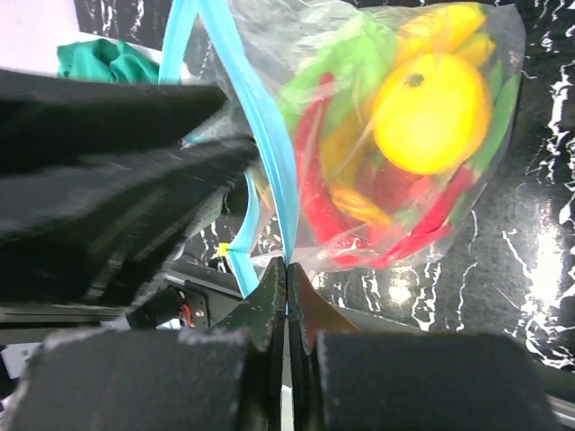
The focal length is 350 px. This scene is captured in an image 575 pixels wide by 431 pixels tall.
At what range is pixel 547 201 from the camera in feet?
0.946

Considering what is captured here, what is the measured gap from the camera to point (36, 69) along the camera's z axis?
72.3cm

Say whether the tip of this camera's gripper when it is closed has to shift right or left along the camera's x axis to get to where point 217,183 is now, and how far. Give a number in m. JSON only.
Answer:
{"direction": "left", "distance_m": 0.025}

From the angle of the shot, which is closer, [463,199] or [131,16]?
[463,199]

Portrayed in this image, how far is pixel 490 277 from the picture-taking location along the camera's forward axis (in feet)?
1.082

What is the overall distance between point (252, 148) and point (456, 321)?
325 mm

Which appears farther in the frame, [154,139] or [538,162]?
[538,162]

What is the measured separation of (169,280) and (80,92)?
622 millimetres

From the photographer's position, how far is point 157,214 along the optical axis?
0.121 meters

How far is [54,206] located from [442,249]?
0.341 meters

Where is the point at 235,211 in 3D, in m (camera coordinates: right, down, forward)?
(-0.084, -0.012, 0.539)

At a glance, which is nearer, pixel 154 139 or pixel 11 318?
pixel 11 318

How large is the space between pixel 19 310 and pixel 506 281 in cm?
35.6

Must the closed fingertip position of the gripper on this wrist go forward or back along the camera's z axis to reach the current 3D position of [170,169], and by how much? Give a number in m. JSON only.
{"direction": "back", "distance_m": 0.041}

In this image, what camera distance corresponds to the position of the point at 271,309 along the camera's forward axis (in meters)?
0.087

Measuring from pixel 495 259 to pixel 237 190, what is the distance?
34.5 centimetres

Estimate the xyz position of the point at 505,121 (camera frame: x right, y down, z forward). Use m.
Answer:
(0.180, -0.082, 0.293)

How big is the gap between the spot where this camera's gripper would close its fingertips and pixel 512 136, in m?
0.254

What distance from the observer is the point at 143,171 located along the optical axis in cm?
10.5

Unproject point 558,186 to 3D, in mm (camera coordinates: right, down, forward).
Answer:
(217, -27, 282)

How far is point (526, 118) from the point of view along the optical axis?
285 mm

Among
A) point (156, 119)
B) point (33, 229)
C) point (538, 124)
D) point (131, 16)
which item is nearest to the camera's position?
point (33, 229)

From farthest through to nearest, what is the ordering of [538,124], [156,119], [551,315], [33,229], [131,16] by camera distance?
[131,16], [551,315], [538,124], [156,119], [33,229]

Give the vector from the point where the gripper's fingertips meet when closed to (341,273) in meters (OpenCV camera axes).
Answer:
(0.065, 0.048, 0.289)

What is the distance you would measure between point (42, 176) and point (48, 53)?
85.2cm

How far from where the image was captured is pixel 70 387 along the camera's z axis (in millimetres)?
31

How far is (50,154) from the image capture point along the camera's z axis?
4.84 inches
